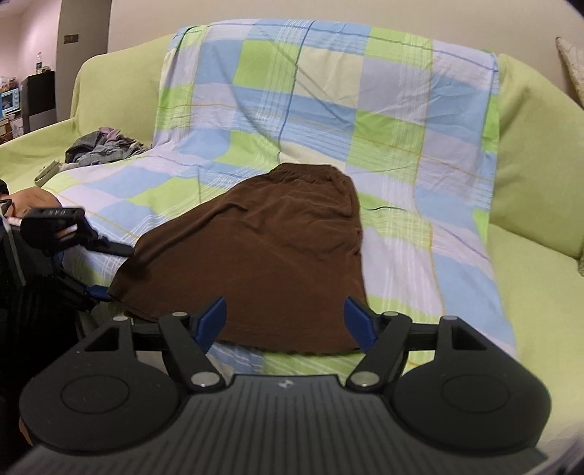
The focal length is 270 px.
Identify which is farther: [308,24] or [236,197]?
[308,24]

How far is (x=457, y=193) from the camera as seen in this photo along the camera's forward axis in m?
0.518

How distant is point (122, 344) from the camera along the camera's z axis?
0.220ft

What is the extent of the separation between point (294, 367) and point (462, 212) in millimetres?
491

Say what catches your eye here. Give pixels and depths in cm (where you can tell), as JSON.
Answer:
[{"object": "green sofa", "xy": [529, 182]}, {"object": "brown garment", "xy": [263, 255]}, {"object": "checked sheet", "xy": [328, 102], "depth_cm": 57.6}]

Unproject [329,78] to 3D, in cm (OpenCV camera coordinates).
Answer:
(9.1, -38.5, 55.4)

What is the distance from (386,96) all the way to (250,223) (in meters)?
0.432

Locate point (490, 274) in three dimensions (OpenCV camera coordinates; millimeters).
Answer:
(332, 52, 361)

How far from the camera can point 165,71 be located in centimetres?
69.7

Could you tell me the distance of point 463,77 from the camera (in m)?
0.416

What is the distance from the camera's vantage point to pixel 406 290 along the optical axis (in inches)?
13.12

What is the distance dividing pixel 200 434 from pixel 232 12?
1.200 m

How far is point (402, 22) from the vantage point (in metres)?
0.585

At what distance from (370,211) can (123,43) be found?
5.269 ft

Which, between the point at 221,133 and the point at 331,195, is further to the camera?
the point at 221,133

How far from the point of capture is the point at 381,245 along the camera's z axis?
40.7cm

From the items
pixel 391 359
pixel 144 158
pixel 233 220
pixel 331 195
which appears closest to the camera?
pixel 391 359

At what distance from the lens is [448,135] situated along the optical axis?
486mm
